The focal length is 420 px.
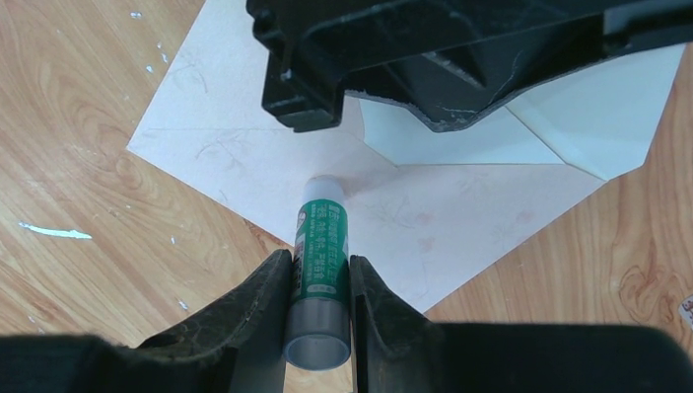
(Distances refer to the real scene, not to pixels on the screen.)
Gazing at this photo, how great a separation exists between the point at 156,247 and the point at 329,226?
100mm

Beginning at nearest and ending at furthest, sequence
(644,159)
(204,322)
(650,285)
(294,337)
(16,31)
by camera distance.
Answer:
(204,322), (294,337), (16,31), (644,159), (650,285)

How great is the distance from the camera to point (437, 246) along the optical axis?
0.196 metres

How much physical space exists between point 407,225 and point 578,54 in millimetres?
109

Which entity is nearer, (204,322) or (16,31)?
(204,322)

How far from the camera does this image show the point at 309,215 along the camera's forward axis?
0.515ft

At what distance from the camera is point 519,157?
169 millimetres

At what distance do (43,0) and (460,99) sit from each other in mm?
139

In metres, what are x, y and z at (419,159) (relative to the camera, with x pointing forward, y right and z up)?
(0.170, 0.029, 0.015)

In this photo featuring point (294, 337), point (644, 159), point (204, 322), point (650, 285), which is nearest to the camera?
point (204, 322)

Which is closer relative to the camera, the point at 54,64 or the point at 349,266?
the point at 349,266

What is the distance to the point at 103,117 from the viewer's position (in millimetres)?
162

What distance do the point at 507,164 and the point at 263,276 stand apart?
0.108m

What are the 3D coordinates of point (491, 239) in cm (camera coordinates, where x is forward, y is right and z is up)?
(19.4, 6.6, -2.0)

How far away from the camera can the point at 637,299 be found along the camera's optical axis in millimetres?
216

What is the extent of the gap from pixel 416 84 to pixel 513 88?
0.085 ft

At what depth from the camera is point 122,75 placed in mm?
152

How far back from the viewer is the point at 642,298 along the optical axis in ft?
0.707

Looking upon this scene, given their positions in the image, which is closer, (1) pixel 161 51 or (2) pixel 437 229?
(1) pixel 161 51

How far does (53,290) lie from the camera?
22.0 cm

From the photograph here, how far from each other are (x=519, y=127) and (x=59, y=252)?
218 millimetres

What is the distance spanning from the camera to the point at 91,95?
157mm

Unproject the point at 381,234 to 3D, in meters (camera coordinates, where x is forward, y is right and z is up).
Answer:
(0.193, 0.016, -0.017)
